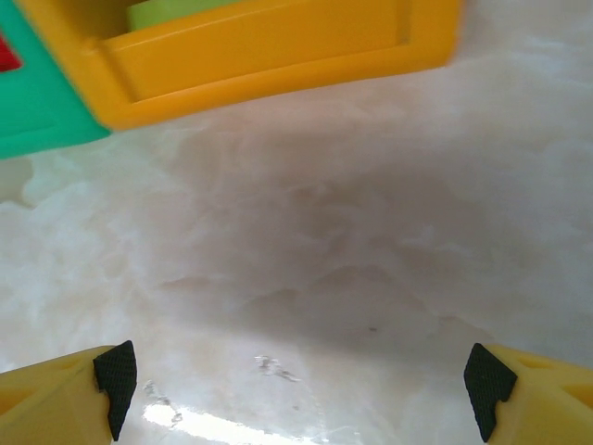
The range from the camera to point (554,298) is 5 in.
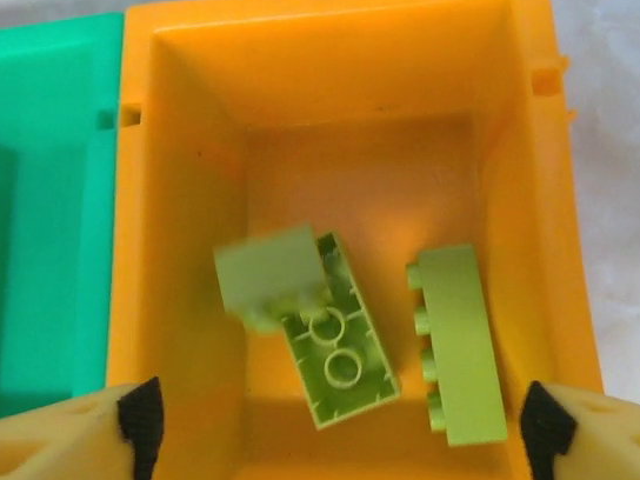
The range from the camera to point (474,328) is 6 in.
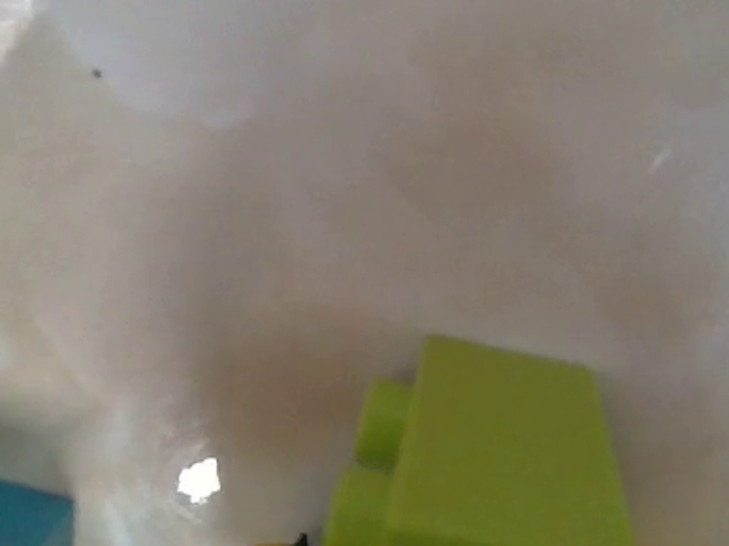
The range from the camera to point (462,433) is 3 in.
